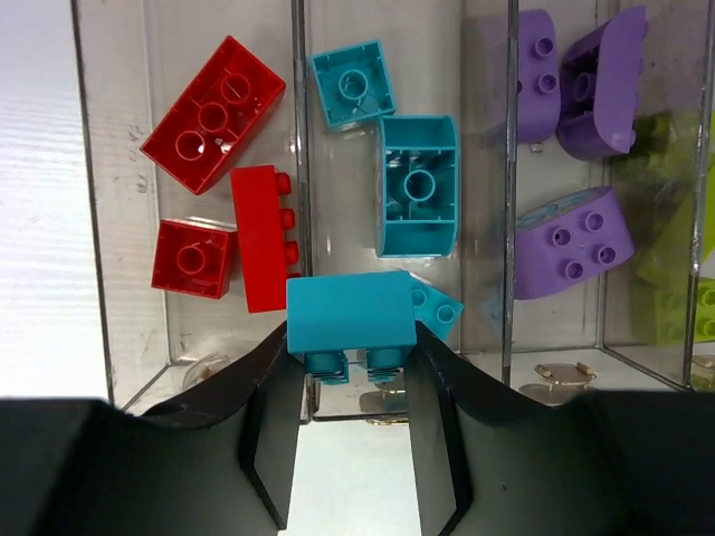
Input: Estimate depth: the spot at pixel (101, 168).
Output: 0.214 metres
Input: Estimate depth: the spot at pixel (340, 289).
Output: 0.113 metres
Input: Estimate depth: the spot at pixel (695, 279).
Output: 0.179 metres
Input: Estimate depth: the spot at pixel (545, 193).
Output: 0.230 metres
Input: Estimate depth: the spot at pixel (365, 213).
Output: 0.225 metres
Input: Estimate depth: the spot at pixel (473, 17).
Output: 0.210 metres
